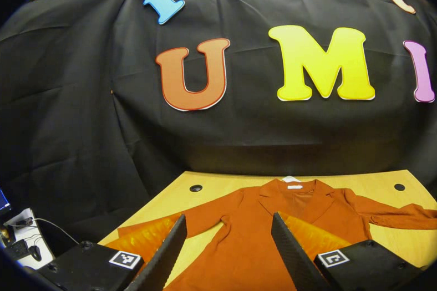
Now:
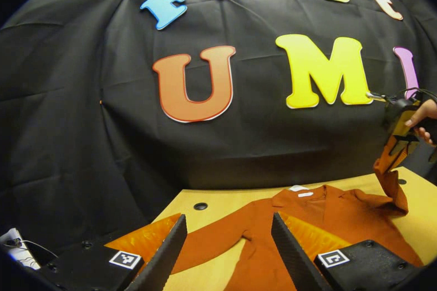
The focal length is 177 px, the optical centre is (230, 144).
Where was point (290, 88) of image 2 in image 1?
[282, 81]
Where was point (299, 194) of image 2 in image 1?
[289, 186]
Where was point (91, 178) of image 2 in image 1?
[103, 160]
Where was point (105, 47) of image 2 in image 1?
[113, 42]
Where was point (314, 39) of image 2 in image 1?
[310, 30]
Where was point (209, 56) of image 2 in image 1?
[205, 49]
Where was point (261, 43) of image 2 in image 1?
[255, 35]
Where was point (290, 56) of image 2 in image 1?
[283, 47]
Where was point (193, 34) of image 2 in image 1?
[191, 27]
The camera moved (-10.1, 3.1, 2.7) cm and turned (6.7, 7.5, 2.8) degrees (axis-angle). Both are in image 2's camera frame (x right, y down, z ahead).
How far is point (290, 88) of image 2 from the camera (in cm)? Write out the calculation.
Match in image 1: (282, 81)
Lens distortion: too large to triangulate
Estimated depth ≈ 49.5 cm
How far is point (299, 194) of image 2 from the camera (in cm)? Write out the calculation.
Match in image 1: (289, 186)
Lens distortion: too large to triangulate
Estimated depth ≈ 56.2 cm
